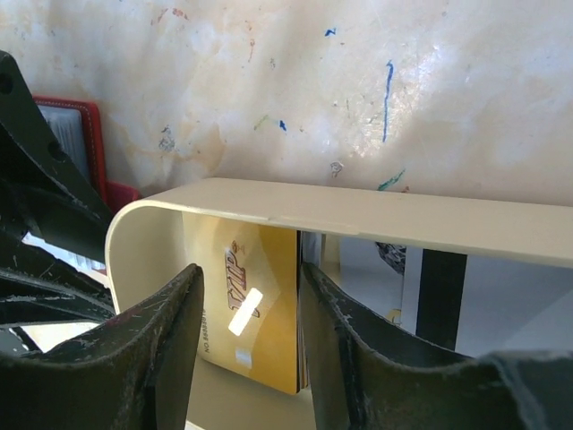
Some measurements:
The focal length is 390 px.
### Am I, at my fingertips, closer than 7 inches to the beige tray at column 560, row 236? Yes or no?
Yes

